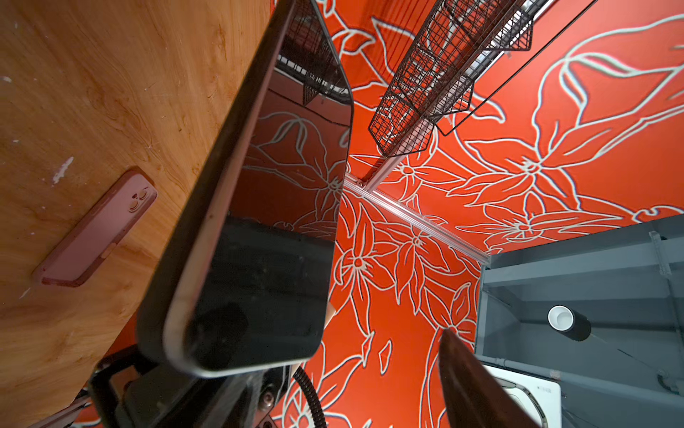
Input: I need the distance between the fingertips and the pink cased phone. Measure in inches. Tell me briefly.
Output: 15.4 inches from the fingertips.
